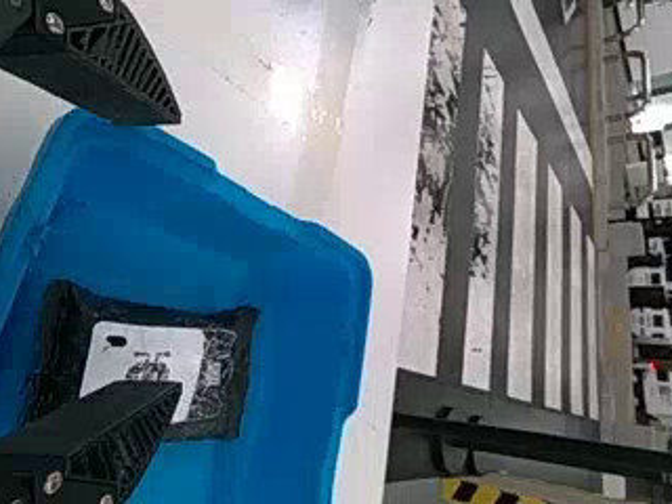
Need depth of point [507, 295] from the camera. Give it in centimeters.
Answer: 314
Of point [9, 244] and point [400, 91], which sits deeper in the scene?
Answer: point [400, 91]
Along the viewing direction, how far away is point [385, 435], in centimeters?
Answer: 49
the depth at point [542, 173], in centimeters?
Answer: 414
